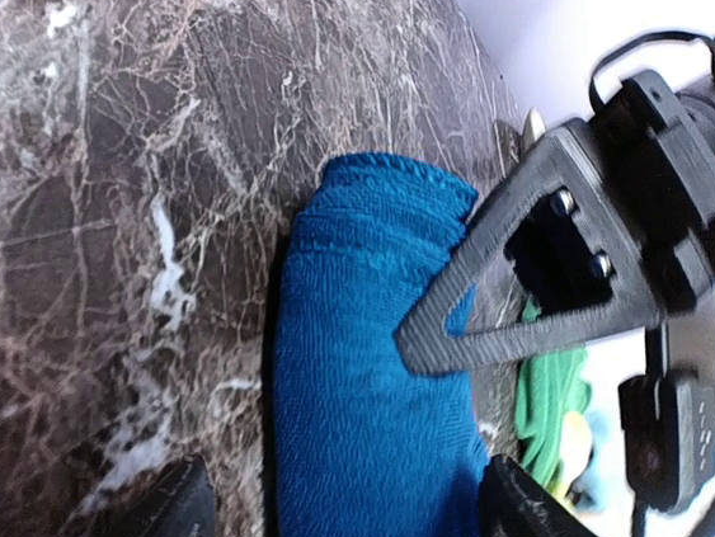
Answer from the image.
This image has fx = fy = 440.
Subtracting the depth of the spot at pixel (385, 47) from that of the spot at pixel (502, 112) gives 23.2 cm.
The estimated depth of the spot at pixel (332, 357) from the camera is 10.8 cm.
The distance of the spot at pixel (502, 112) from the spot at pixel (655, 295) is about 40.2 cm.
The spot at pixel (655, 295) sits 10.8 cm from the camera.
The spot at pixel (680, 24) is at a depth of 42.0 cm.
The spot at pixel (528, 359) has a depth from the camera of 32.7 cm.
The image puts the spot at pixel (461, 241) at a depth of 11.8 cm.
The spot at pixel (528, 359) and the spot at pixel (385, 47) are 25.4 cm apart.
